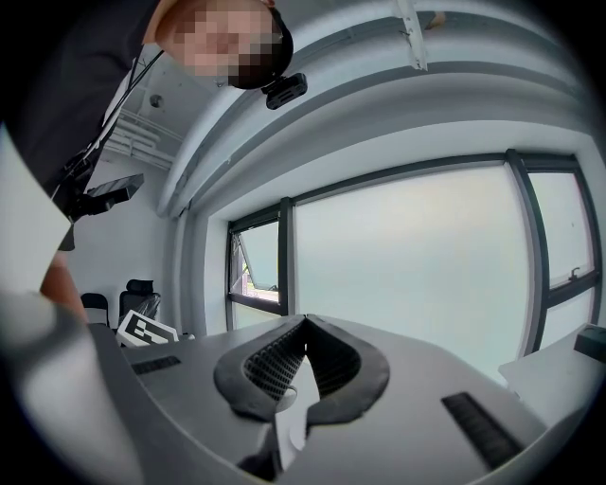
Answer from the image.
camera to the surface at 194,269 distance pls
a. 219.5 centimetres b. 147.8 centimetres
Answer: b.
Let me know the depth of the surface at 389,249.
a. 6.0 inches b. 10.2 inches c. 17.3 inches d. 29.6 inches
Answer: d.
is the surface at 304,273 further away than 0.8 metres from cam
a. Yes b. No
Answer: a.
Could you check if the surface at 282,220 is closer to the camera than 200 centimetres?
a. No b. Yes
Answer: b.
